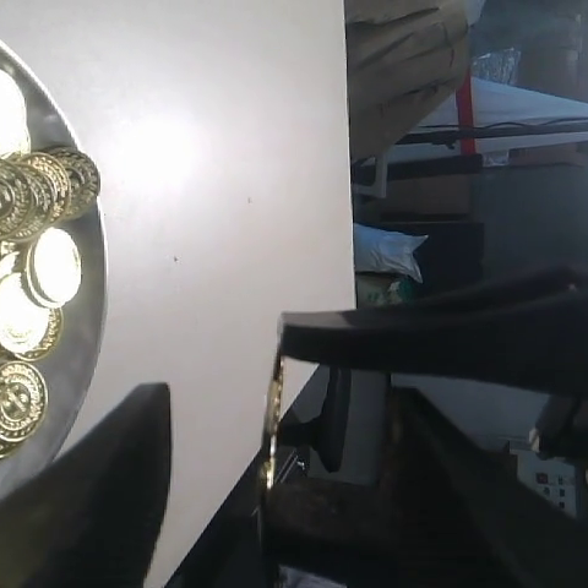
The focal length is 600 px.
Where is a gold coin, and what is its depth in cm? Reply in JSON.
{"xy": [15, 388], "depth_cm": 26.9}
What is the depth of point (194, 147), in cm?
43.1
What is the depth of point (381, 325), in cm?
14.0
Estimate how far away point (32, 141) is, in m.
0.271
